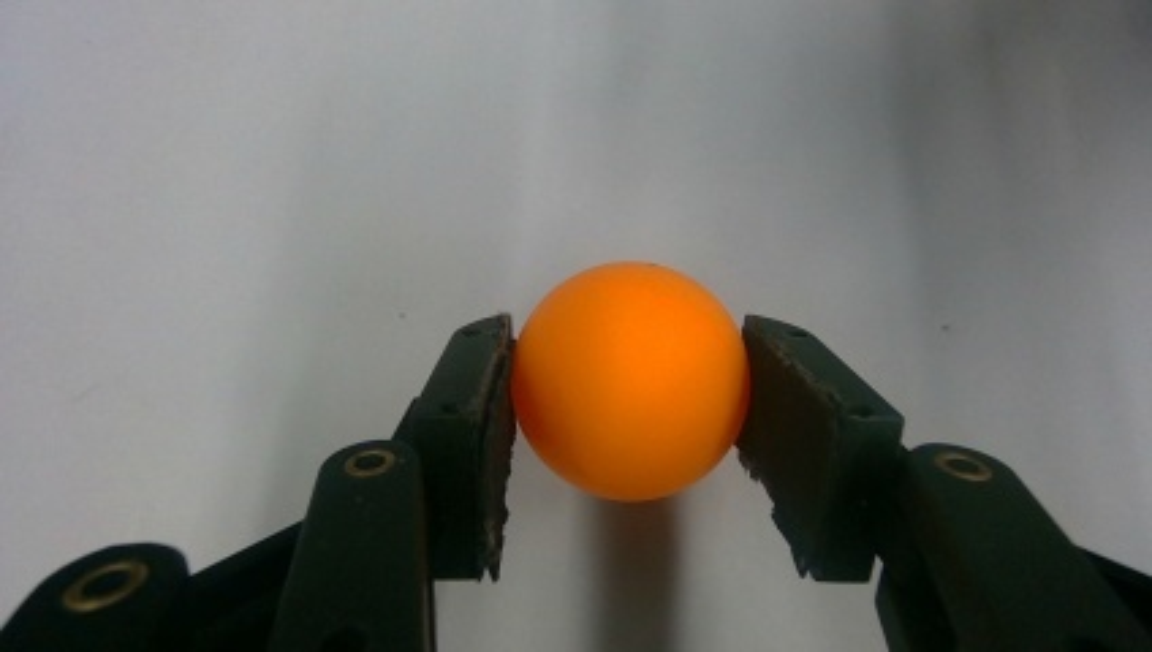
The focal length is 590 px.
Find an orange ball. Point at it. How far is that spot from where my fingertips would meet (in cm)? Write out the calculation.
Where the fingertips would meet: pixel (626, 365), depth: about 11.4 cm
Orange ball: pixel (628, 359), depth: about 7.5 cm
Forward = object depth - fingertip depth = 7.5 - 11.4 = -3.9 cm
Right of the fingertips: about -0.3 cm
Down from the fingertips: about -0.3 cm
Straight-line distance = sqrt(forward^2 + right^2 + down^2) = sqrt((-3.9)^2 + (-0.3)^2 + (-0.3)^2) = 3.9 cm
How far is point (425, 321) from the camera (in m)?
0.158
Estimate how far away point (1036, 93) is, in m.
0.164
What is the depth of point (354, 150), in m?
0.177
